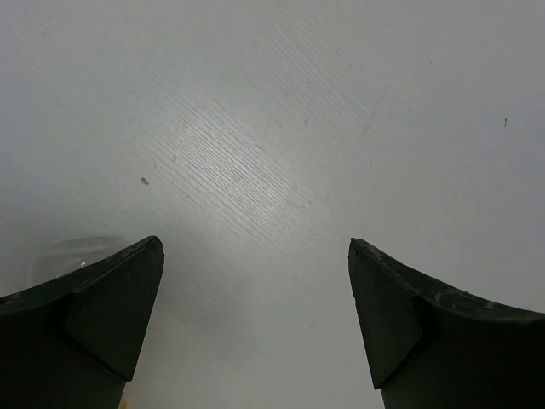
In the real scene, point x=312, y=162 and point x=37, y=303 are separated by 26.5 centimeters, point to point.
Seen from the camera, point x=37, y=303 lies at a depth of 7.4 centimeters.
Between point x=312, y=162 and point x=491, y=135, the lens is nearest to point x=312, y=162.
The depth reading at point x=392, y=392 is 9.6 centimeters.
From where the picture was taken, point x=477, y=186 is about 37.9 centimeters away.
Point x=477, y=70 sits 37.5 centimeters from the camera.
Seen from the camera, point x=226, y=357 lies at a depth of 29.0 centimeters.
